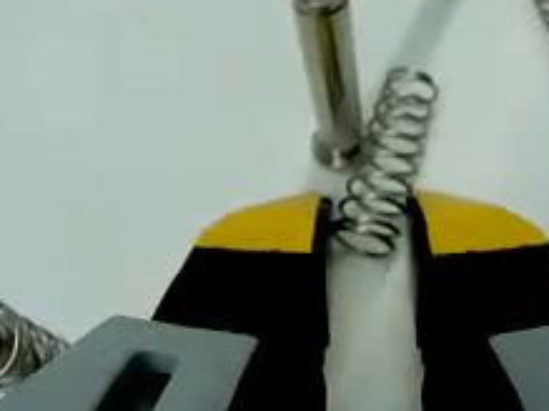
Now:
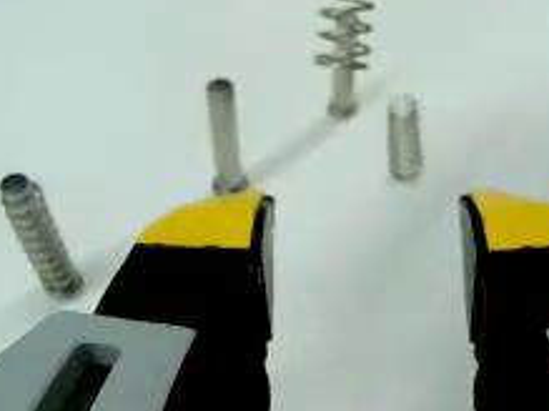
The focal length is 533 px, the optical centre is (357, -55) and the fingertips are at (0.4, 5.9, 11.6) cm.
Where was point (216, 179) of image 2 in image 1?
[317, 142]
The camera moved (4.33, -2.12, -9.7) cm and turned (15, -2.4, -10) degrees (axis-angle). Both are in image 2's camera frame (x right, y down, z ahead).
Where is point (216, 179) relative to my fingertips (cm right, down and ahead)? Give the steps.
Same point in image 1: (317, 142)
Lens distortion: too large to triangulate
Depth ≈ 21.1 cm
Right of the camera ≈ -6.1 cm
Down from the camera ≈ 10.2 cm
From the fingertips = (right, down, depth) − fingertips = (-6.1, 10.2, 21.1) − (0.4, 5.9, 11.6) = (-6.5, 4.3, 9.5) cm
Would the fingertips close on that exact spot? no
